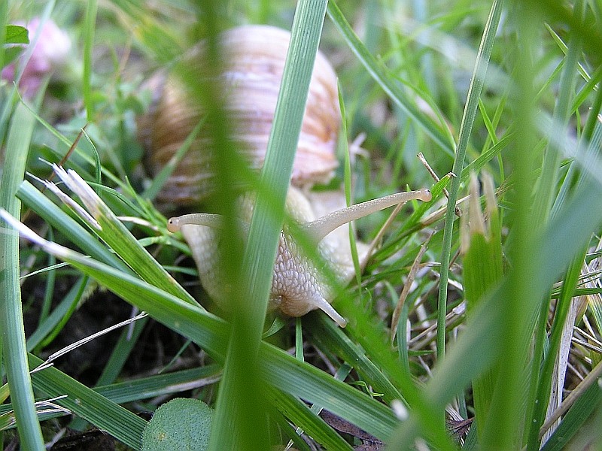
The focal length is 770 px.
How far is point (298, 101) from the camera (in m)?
0.086
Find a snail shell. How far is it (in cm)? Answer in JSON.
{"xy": [244, 114], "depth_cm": 13.1}
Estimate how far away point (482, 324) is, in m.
0.068
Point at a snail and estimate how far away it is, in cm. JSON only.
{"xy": [253, 136], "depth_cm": 13.1}
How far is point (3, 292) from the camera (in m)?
0.085
